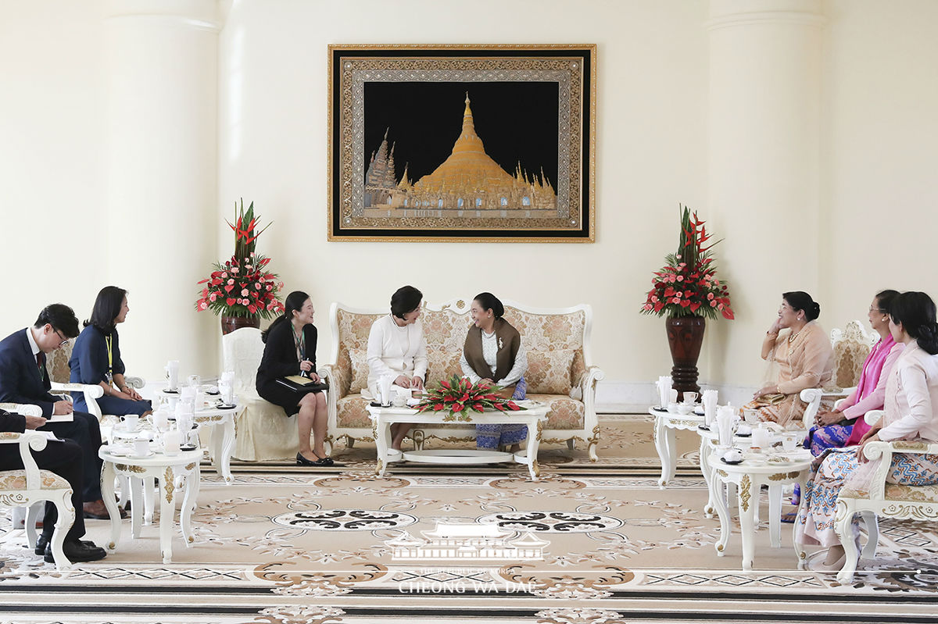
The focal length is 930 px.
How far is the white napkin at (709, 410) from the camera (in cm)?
564.1
